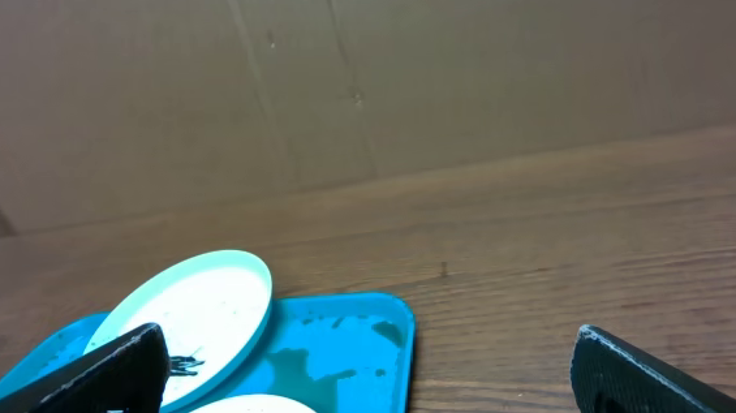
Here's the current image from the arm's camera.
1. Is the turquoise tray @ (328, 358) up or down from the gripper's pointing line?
down
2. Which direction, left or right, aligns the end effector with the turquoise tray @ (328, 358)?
left
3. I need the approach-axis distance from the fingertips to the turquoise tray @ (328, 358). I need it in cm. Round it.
19 centimetres
